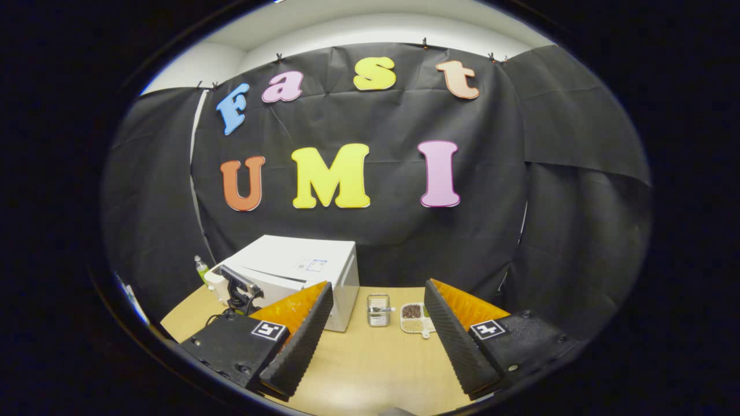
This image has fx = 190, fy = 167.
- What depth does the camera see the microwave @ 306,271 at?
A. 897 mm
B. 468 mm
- B. 468 mm
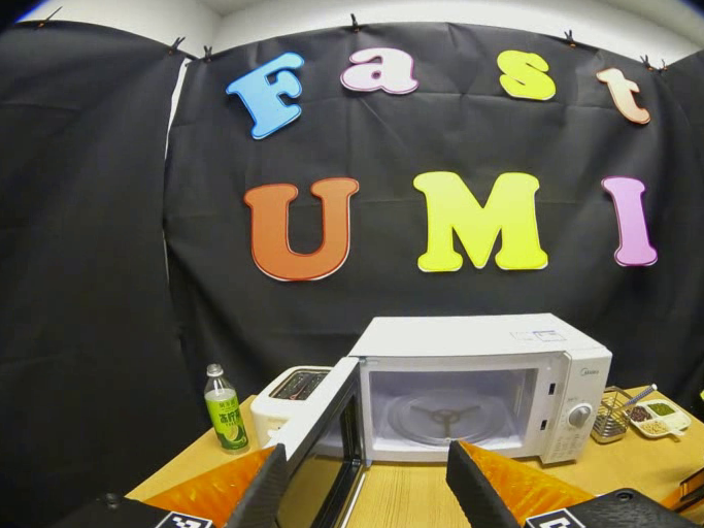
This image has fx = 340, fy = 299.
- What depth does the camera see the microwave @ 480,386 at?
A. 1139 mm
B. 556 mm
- B. 556 mm
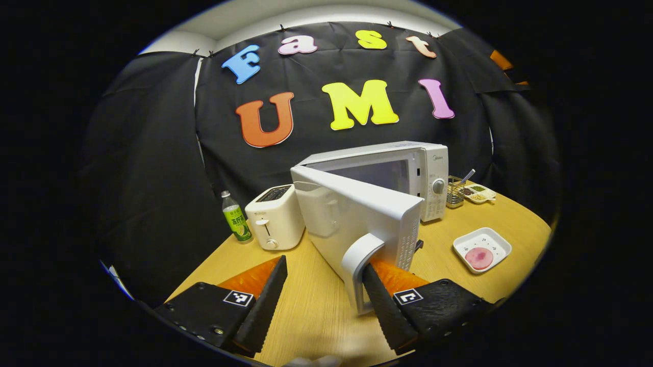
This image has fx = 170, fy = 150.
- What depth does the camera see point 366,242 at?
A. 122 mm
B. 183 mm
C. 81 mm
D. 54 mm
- A. 122 mm
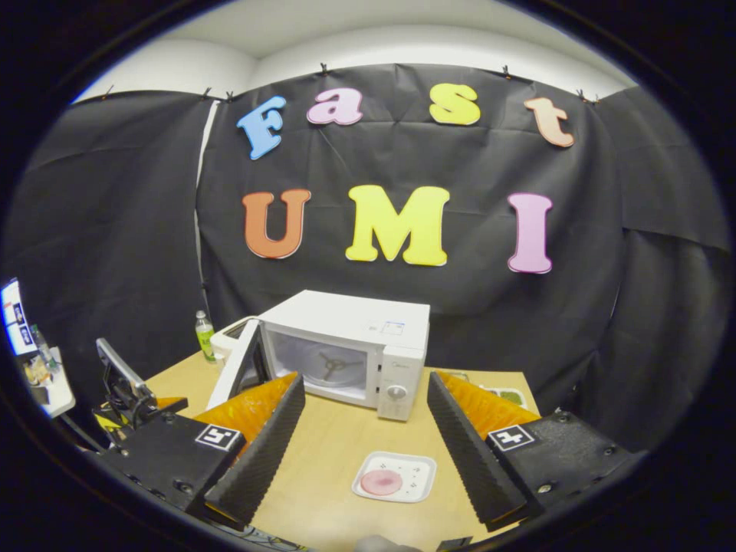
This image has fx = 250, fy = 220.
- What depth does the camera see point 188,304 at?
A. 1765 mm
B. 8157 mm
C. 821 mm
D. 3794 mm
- C. 821 mm
